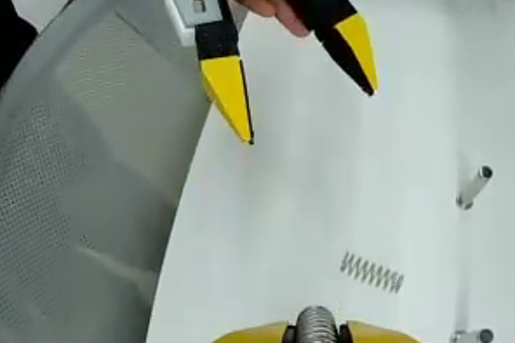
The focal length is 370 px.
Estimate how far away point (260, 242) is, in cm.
30.9
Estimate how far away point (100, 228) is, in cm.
30.6
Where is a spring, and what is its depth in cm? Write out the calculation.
Position in the image: (362, 270)
Edge pixels: (341, 261), (401, 285)
Span in pixels = sqrt((401 - 341)^2 + (285 - 261)^2) = 65 px
Physical span ≈ 5.4 cm
Depth = focal length * physical span / span in pixels = 370 * 5.4 / 65 = 30.7 cm
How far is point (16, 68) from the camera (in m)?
0.22
